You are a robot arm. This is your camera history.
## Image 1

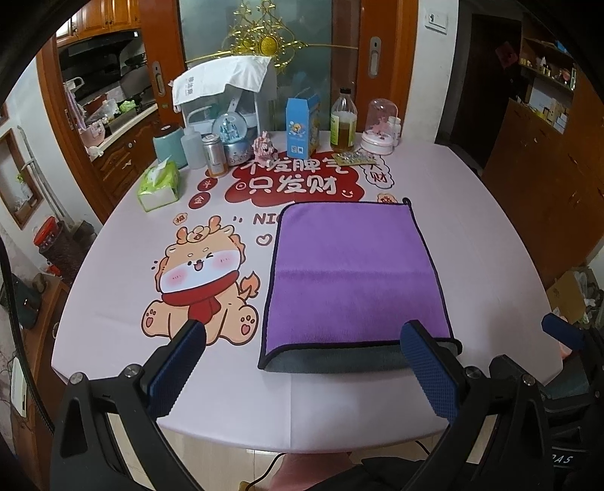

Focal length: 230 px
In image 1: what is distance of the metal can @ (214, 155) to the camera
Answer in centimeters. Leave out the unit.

52.1

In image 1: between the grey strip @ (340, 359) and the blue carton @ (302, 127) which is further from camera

blue carton

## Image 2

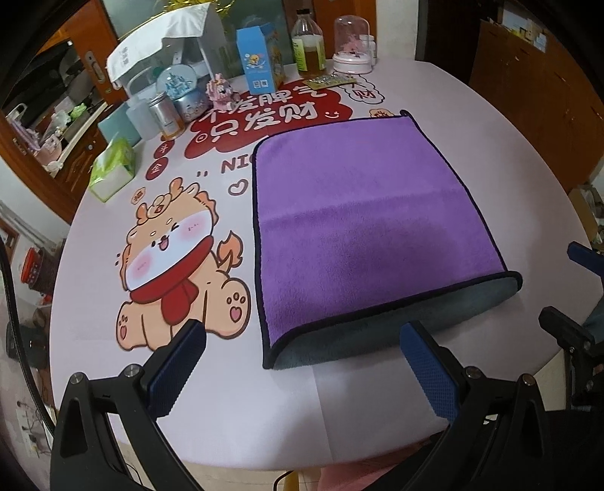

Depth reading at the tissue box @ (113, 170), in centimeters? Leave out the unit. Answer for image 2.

33.0

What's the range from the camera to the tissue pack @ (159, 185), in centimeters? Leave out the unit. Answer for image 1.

47.3

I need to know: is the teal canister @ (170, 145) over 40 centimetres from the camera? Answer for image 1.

yep

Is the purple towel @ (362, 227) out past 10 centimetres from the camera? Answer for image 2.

yep

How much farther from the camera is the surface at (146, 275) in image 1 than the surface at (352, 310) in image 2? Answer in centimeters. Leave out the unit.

17.1

